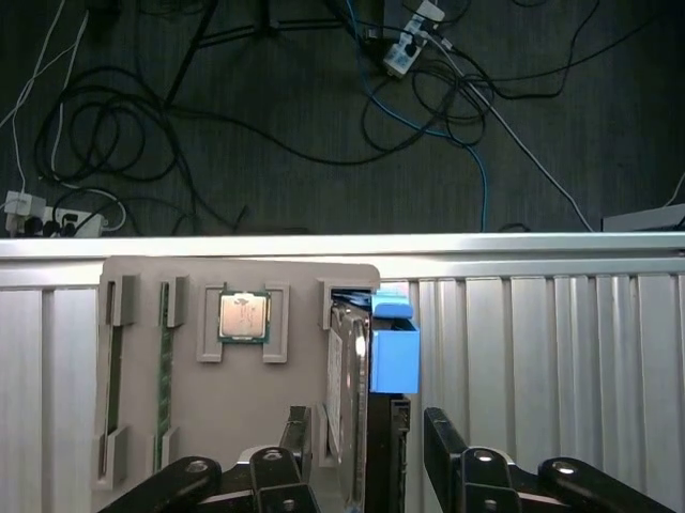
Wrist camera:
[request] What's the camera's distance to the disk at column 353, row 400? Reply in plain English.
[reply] The disk at column 353, row 400 sits about 7.4 in away.
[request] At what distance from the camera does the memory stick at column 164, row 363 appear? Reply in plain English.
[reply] About 11.6 in from the camera.
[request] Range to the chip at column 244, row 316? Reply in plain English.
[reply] Depth: 12.1 in.
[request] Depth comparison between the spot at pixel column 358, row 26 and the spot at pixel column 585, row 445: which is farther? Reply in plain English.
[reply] The spot at pixel column 358, row 26 sits farther back.
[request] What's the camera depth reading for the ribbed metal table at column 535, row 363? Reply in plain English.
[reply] Around 13.9 in.
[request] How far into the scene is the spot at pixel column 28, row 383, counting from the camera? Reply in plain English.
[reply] The camera is 12.0 in from the spot at pixel column 28, row 383.
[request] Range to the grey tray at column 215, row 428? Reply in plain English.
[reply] Estimated at 12.3 in.
